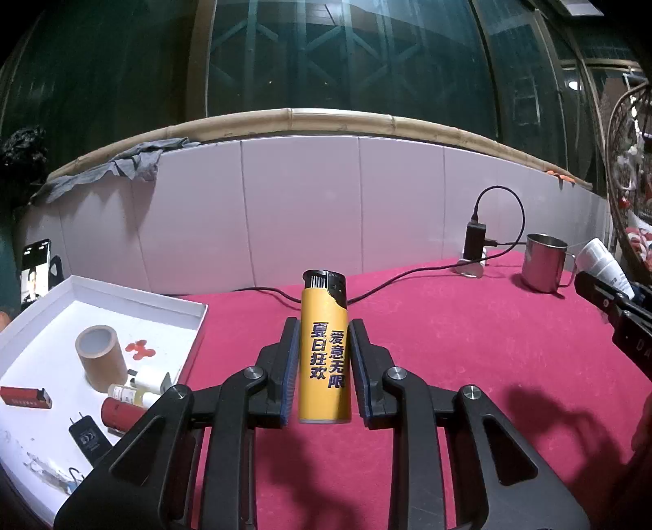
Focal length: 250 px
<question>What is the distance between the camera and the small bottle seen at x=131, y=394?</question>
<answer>Close to 14.8 centimetres.</answer>
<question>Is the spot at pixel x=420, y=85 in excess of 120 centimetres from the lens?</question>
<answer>Nope</answer>
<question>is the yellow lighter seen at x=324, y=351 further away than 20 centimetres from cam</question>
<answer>Nope</answer>
